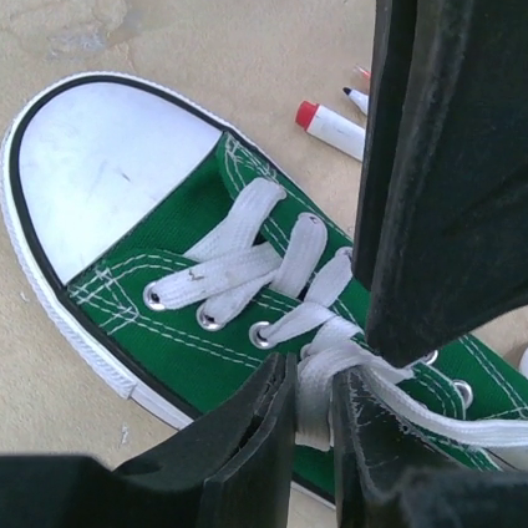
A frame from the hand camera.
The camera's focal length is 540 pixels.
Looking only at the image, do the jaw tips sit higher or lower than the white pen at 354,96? lower
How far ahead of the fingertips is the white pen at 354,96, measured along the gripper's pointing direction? ~13.8 centimetres
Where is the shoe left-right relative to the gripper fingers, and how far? 3.9 centimetres to the left
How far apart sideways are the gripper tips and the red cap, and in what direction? 0.7 centimetres to the left
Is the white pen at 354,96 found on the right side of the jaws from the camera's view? yes
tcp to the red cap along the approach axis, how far ~12.1 centimetres
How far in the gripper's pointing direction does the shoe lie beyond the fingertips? ~3.1 centimetres
